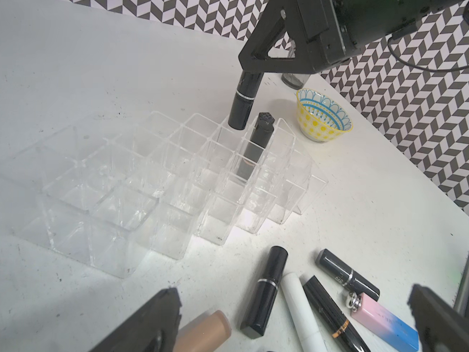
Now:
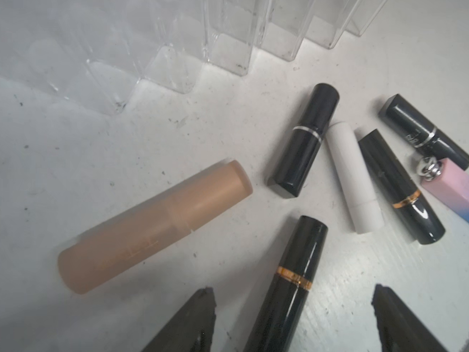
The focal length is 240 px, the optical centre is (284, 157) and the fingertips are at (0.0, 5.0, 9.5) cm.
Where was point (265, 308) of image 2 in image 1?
out of view
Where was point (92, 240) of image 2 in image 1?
out of view
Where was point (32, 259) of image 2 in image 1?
out of view
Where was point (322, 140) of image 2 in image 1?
[278, 287]
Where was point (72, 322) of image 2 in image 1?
out of view
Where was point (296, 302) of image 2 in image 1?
out of view
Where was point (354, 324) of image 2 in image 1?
out of view
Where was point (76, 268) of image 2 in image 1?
out of view
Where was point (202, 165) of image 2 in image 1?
[191, 317]
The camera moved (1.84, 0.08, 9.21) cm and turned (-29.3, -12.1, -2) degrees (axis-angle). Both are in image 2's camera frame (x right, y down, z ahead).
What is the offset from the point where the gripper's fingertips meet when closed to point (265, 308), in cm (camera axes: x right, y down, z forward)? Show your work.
In image 1: out of view, so can't triangulate
Depth ~ 12.0 cm
Right of the camera ~ -1.0 cm
Down from the camera ~ 7.0 cm
Offset = (right, down, depth) - fingertips = (-1.0, 7.0, 12.0) - (0.0, 5.0, 9.5) = (-1.0, 2.0, 2.5) cm
Would the fingertips close on that exact spot? no
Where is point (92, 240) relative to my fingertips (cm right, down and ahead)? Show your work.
In image 1: out of view, so can't triangulate
Depth ~ 11.2 cm
Right of the camera ~ -9.0 cm
Down from the camera ~ 3.6 cm
Offset = (right, down, depth) - fingertips = (-9.0, 3.6, 11.2) - (0.0, 5.0, 9.5) = (-9.0, -1.4, 1.7) cm
Would the fingertips close on that exact spot? no
